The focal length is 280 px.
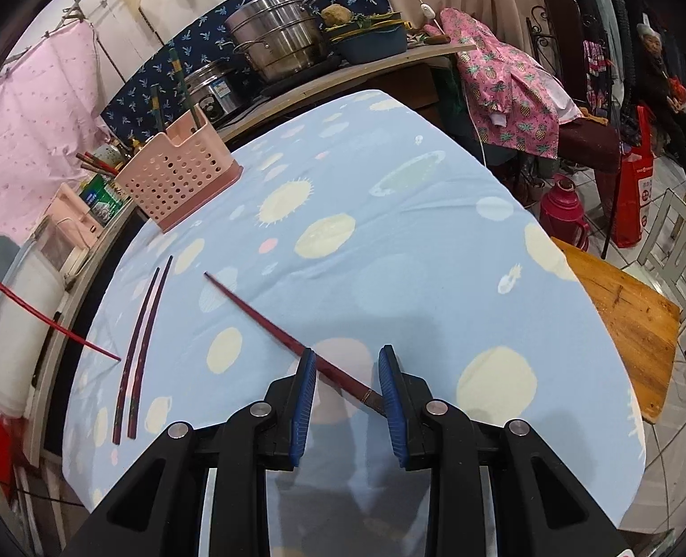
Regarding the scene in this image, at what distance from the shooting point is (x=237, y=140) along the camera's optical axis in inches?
25.78

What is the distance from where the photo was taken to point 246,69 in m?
0.912

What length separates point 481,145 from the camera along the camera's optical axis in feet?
2.575

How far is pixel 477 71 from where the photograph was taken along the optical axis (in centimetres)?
58.6

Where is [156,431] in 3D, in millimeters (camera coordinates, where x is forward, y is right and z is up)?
(155, -147, -118)

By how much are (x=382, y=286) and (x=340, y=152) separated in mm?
198

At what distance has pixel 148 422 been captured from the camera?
0.164 m

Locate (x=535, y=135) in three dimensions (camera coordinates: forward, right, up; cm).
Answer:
(62.1, 59.6, 45.5)

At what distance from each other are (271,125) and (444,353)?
743mm

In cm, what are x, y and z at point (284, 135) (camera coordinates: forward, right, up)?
(45.0, -10.8, 26.2)

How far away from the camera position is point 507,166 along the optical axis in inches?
36.65

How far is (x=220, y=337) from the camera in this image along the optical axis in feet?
0.606

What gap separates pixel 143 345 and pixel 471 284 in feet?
0.984

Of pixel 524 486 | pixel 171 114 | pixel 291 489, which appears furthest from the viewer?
pixel 171 114

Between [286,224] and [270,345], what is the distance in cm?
11.5

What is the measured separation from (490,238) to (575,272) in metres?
0.410

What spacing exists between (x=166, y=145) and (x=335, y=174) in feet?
0.931

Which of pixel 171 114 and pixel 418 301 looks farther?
pixel 171 114

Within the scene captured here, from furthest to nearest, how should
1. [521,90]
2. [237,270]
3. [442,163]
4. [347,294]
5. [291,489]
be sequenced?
[521,90] > [237,270] > [442,163] > [347,294] > [291,489]

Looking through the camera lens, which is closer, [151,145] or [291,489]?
[291,489]

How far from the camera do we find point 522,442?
54 mm

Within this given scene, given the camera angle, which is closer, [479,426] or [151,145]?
[479,426]

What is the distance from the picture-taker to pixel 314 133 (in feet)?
1.230
